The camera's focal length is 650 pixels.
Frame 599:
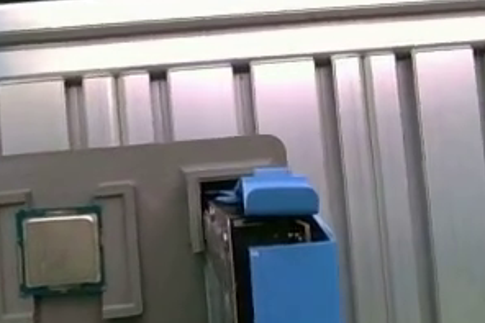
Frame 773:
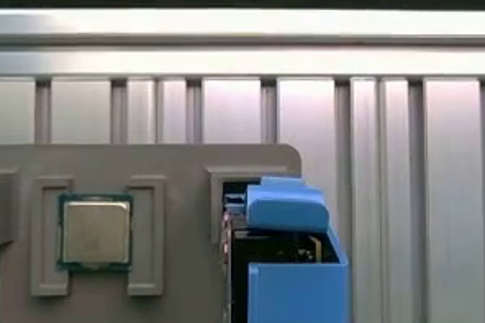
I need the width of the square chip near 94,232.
approximately 3.4 cm

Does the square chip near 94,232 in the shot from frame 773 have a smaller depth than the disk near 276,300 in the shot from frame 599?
no

